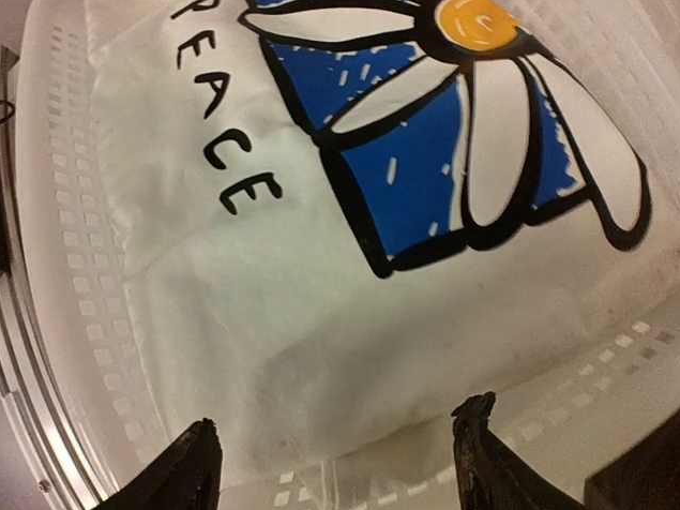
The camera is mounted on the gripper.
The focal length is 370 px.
Do you think pixel (539,246) or pixel (444,25) is closer to the camera?
Pixel (539,246).
Do you think pixel (554,342) or pixel (269,90) is closer to the camera?
Pixel (554,342).
In this picture, how far from the camera is pixel (351,75)? A rough figure will do.
6 in.
What distance is pixel (569,102) from the camera at? A rough figure will do.
5 in.
